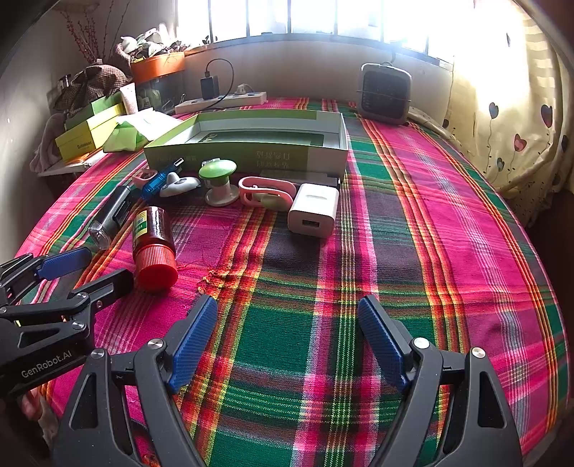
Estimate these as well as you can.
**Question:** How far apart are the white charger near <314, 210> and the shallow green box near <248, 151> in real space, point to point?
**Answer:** 4.2 inches

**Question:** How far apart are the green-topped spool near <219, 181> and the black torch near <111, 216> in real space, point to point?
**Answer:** 4.3 inches

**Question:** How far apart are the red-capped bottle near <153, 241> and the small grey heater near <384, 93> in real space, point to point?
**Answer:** 19.1 inches

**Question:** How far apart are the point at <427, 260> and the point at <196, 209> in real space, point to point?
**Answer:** 7.8 inches

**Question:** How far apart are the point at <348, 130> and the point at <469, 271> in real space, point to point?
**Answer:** 11.8 inches

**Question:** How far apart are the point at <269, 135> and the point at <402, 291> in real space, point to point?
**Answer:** 10.8 inches

